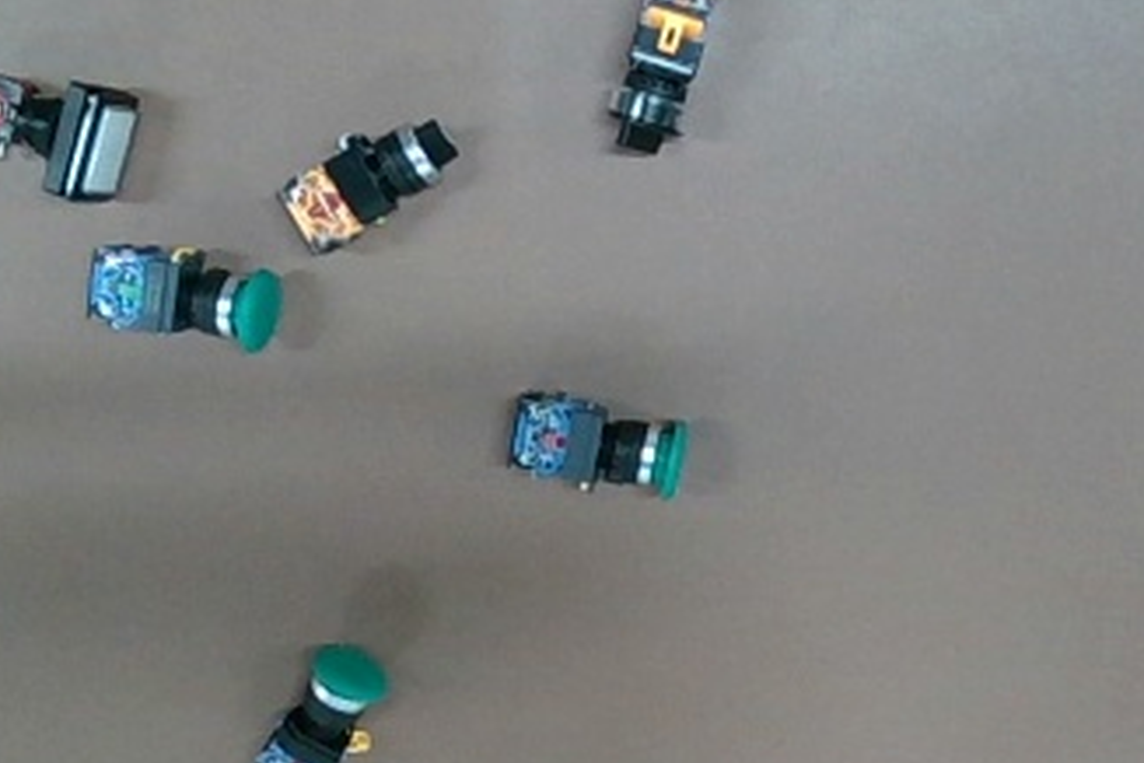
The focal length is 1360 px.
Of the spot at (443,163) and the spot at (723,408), the spot at (443,163) is higher.
